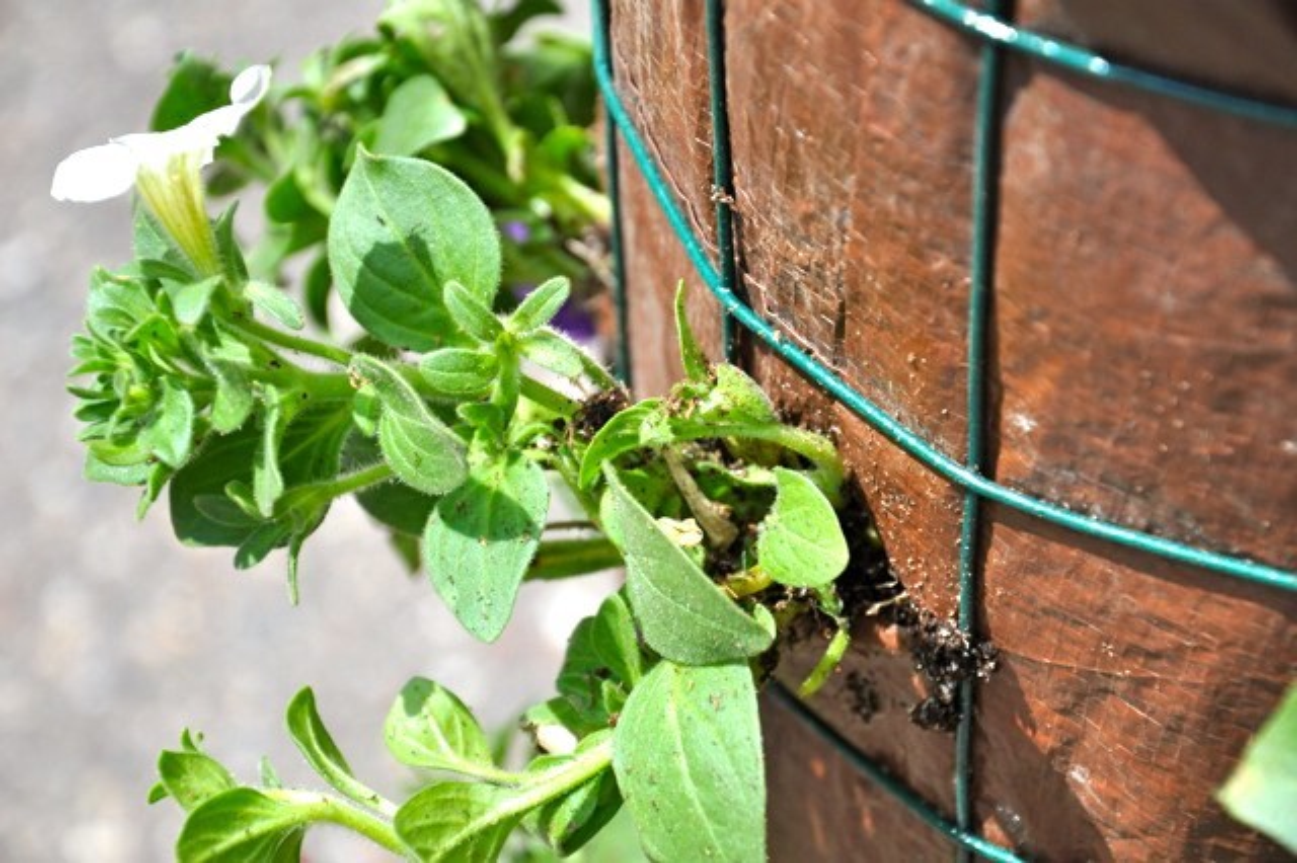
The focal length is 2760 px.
Estimate the green leaf at <410, 248>'s real width, not how big it looks in the image. -> Approx. 3.9 cm
Work out how far the white flower at <165, 169> is from the camera's viewpoint. -> Approx. 65.3 cm
How far into the scene is the plant stem at <789, 442>, counting from the camera? -> Approx. 63.5 cm
depth of the green leaf at <410, 248> -> Approx. 65.2 cm
The white flower at <165, 169> — real length? -> Approx. 5.7 cm
